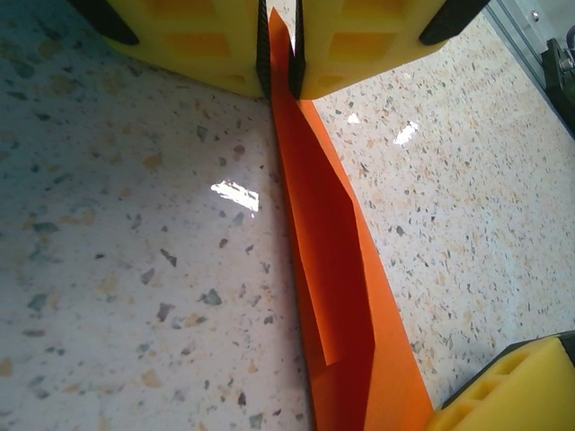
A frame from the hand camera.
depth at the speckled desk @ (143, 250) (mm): 65
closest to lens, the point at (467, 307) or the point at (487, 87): point at (467, 307)
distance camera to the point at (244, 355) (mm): 73
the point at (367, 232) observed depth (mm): 105
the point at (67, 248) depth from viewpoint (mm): 58
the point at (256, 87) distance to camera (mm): 82
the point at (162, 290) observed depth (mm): 66
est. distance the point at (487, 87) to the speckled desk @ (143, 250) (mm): 217
